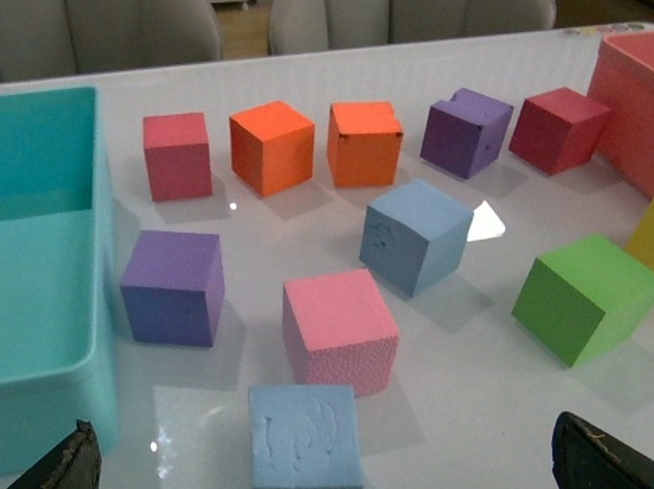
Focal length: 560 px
Q: Suppose the block located at (306, 446) and the pink cube located at (175, 140) were shifted, keeping their distances from the camera, so it looked straight through both. Which would be in front, the block located at (306, 446) or the pink cube located at (175, 140)?
A: the block
Q: If a sheet slid horizontally across the camera's lens and covered the pink cube located at (175, 140) before the green cube located at (587, 294), which side did it come in from, right or left?
A: left
Q: Quick one: tapping the green cube located at (587, 294) to move it nearer the block located at (306, 446). left or right side, as seen in the image?
A: right
Q: Turn the picture a quarter turn clockwise: would the pink cube located at (175, 140) be above or below the block located at (306, 446)?
A: above
